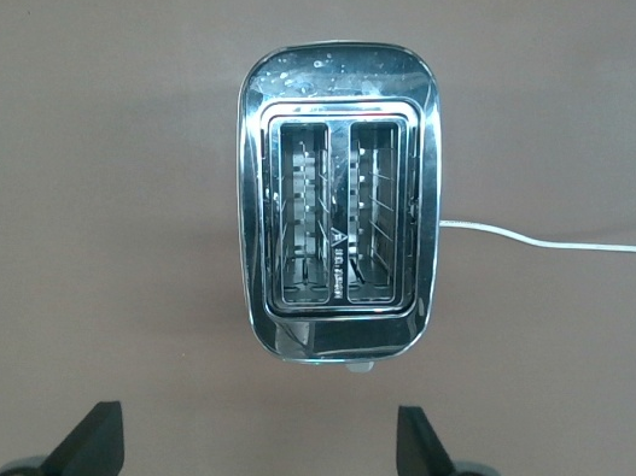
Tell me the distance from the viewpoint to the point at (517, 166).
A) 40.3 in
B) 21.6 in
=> B)
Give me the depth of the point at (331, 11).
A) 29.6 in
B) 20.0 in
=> B)
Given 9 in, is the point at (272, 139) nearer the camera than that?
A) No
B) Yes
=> A)
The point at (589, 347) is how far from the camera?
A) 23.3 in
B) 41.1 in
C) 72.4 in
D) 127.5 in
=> A)
